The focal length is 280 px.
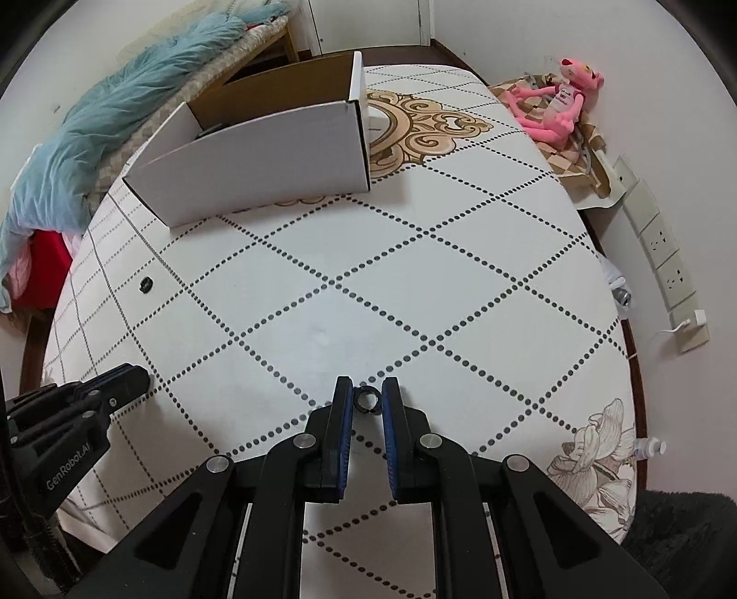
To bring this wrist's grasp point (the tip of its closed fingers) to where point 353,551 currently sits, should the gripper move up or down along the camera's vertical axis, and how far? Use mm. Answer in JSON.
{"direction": "down", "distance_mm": 76}

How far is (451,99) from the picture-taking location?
0.231 m

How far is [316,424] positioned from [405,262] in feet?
0.334

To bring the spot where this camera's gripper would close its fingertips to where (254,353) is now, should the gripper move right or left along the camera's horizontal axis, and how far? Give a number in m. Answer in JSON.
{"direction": "left", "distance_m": 0.061}

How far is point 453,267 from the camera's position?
0.151 meters

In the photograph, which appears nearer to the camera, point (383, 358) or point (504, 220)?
point (383, 358)

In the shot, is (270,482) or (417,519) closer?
(270,482)

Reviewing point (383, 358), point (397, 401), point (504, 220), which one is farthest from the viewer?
point (504, 220)

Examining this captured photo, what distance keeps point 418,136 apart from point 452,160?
4.3cm

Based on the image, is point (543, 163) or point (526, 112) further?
point (526, 112)

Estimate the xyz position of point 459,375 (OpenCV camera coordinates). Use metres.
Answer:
(0.044, 0.030, 0.128)

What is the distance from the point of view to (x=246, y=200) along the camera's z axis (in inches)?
7.13

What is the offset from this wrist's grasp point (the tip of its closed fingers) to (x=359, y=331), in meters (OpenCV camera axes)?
(-0.004, -0.028, 0.013)

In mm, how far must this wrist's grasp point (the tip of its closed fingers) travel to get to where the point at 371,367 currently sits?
12

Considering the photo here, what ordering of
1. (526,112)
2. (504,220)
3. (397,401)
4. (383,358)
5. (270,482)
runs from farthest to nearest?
(526,112) → (504,220) → (383,358) → (397,401) → (270,482)

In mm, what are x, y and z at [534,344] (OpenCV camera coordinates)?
(87, 16, 128)

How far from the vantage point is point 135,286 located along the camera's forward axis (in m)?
0.178

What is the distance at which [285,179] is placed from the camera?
0.166 m

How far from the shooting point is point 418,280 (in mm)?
150

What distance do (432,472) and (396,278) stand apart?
0.106m

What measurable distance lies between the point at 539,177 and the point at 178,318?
0.283m

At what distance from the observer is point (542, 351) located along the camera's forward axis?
0.126m

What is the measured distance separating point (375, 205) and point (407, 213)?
0.072 ft

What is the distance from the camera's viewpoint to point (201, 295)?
0.164 metres

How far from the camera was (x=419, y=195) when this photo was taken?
0.175m

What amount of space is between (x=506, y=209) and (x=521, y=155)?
0.077 meters

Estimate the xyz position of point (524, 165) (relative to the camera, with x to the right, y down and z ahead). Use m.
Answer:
(0.127, -0.119, 0.180)
